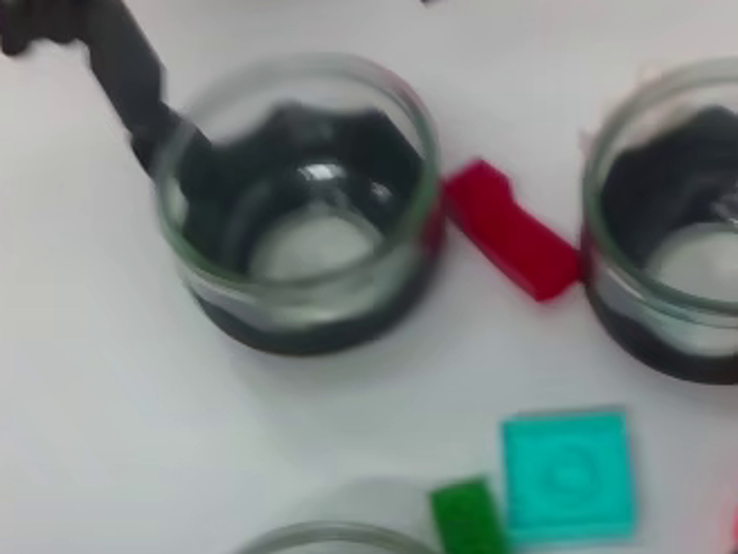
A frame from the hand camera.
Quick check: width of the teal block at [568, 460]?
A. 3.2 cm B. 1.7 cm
A. 3.2 cm
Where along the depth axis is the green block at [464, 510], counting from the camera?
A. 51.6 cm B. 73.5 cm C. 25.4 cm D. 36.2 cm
D. 36.2 cm
